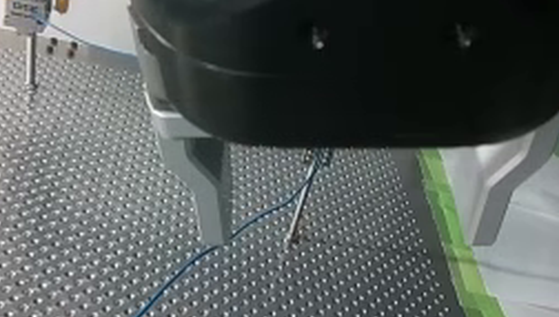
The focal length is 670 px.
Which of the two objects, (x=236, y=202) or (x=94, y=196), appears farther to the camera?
(x=236, y=202)

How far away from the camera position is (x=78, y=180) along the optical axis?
2.531 ft

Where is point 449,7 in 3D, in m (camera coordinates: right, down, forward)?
(0.021, -0.018, 0.083)

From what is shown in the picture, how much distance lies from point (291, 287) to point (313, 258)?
0.198 feet

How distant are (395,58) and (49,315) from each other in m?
0.575

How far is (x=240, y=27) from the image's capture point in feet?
0.279

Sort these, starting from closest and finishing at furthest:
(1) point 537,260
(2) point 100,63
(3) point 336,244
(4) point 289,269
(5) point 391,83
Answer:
(5) point 391,83 < (4) point 289,269 < (3) point 336,244 < (1) point 537,260 < (2) point 100,63

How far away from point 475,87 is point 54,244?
25.24 inches

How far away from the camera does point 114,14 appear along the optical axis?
149.7 cm

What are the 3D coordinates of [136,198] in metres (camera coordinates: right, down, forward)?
(-0.163, 0.046, 0.770)

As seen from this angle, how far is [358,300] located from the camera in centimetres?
71.2

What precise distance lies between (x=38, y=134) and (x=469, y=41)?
806mm

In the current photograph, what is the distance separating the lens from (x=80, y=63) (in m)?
1.007

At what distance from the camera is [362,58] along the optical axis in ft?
0.289

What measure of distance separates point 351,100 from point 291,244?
68.0 centimetres

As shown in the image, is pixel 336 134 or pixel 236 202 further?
pixel 236 202

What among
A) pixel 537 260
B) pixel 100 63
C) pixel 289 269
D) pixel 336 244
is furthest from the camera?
pixel 100 63

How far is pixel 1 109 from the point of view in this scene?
2.808 ft

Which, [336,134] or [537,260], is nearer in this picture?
[336,134]

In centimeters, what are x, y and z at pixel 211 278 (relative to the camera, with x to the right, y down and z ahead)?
(-7.0, 12.3, 68.8)

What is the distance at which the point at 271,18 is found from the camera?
84 mm

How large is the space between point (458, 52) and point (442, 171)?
0.936 m

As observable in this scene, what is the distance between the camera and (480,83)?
0.302ft
